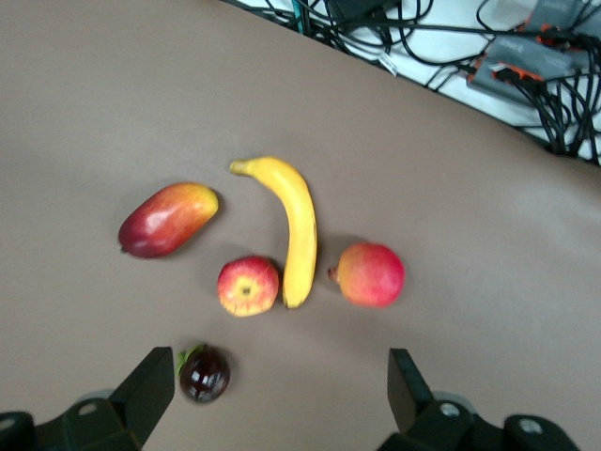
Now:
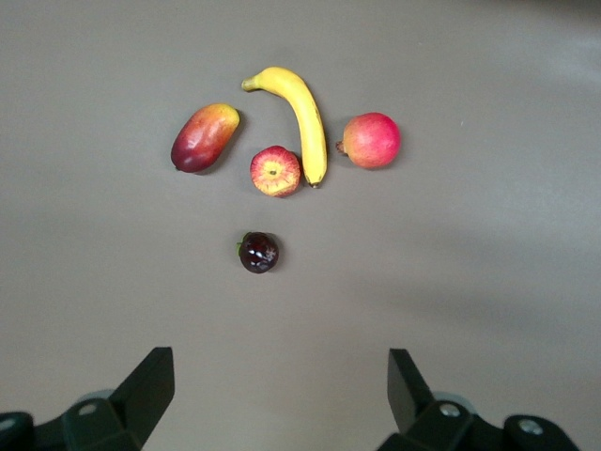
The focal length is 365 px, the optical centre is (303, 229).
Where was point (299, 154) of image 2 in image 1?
[280, 266]
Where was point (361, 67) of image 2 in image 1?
[373, 182]
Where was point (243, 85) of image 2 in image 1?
[232, 166]
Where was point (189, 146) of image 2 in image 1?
[146, 229]
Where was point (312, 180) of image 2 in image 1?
[290, 304]
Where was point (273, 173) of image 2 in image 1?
[246, 292]
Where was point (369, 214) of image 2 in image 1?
[346, 351]
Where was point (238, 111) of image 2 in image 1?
[219, 196]
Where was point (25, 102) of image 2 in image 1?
out of view
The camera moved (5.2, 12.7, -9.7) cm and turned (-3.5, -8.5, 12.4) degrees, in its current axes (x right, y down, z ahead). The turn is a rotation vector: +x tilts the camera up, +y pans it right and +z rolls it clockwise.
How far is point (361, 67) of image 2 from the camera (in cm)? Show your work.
In image 1: (373, 182)
Lens distortion: small
Without the rotation = (373, 182) rotated by (3.5, 8.5, -12.4) degrees = (417, 136)
Parallax in y = 136 - 67 = 69 px
Pixels from centre = 136 - 229 = -93 px
Depth = (focal length * move down - pixels from centre * move ahead) / parallax = (365 * 12.7 - (-93) * (-9.7)) / 69 = (4635.5 - 902.1) / 69 = 3733.4 / 69 = 54.1 cm
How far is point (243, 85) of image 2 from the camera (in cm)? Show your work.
In image 1: (232, 166)
Lens distortion: small
Without the rotation = (232, 166) rotated by (3.5, 8.5, -12.4) degrees = (272, 155)
Parallax in y = 155 - 85 = 70 px
Pixels from centre = 155 - 229 = -74 px
Depth = (focal length * move down - pixels from centre * move ahead) / parallax = (365 * 12.7 - (-74) * (-9.7)) / 70 = (4635.5 - 717.8) / 70 = 3917.7 / 70 = 56.0 cm
